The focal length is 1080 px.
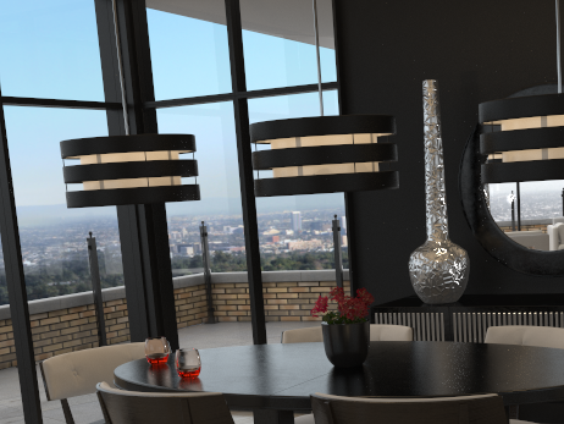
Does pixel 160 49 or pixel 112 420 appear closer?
pixel 112 420

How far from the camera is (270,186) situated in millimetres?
3927

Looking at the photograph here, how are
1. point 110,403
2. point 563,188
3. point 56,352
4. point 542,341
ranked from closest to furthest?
point 110,403
point 542,341
point 563,188
point 56,352

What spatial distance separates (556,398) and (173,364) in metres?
1.69

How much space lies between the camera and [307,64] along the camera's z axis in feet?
22.5

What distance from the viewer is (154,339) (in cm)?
450

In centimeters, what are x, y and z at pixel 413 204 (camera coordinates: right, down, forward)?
(79, -4, 654)

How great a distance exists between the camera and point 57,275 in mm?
6824

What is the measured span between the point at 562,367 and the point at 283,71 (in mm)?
3655

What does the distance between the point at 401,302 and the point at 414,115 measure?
1122 mm

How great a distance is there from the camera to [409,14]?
256 inches

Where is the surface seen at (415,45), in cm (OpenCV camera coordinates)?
(78, -95, 649)

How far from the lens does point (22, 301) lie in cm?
648

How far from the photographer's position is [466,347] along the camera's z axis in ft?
14.1

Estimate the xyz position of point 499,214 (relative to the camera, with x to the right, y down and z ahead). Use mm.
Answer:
(1255, 8, 6242)

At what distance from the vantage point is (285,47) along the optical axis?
273 inches

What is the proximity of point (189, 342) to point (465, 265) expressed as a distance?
228 cm

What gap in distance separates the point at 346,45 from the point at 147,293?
83.9 inches

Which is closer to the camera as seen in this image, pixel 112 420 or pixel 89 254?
pixel 112 420

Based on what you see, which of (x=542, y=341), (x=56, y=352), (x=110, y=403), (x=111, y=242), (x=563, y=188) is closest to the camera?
(x=110, y=403)

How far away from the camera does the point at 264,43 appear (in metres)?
7.00

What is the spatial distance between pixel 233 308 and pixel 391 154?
3446 millimetres
